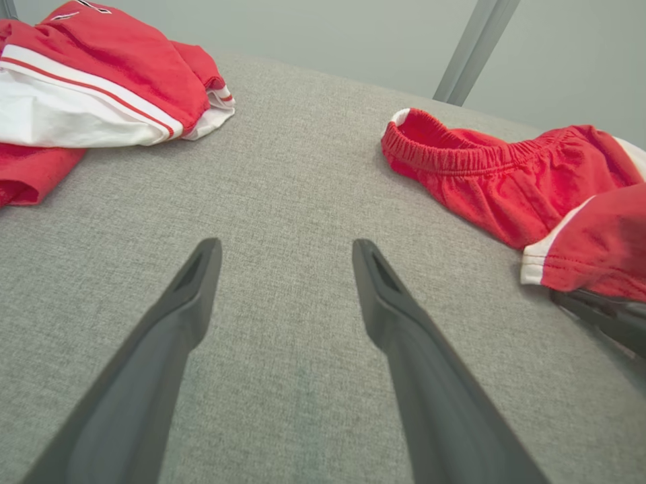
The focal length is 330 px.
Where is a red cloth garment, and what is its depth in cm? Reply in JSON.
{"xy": [624, 247], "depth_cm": 16.7}
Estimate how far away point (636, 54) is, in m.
0.55
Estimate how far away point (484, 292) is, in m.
0.18
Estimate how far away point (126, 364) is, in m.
0.06
